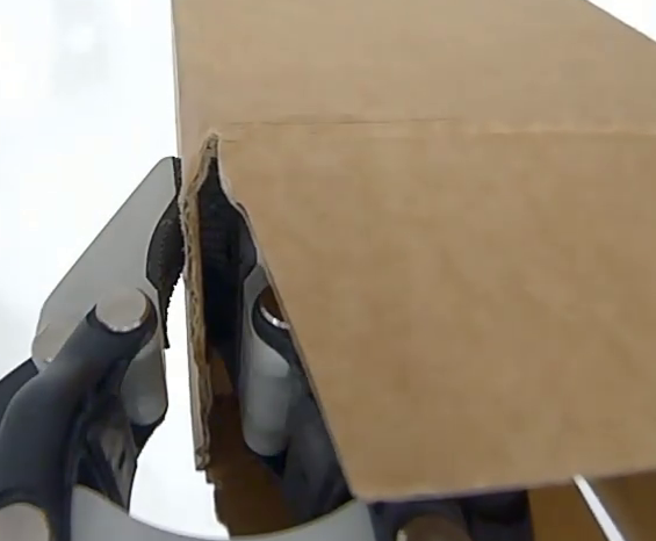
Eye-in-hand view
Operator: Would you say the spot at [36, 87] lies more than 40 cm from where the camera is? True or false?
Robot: false
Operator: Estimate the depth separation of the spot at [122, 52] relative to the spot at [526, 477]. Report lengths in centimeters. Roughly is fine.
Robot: about 19 cm
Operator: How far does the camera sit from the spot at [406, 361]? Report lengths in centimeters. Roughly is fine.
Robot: about 7 cm
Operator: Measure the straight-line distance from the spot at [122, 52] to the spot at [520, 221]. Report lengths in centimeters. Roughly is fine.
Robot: about 24 cm
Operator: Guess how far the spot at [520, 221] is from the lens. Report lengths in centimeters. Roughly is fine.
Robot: about 9 cm
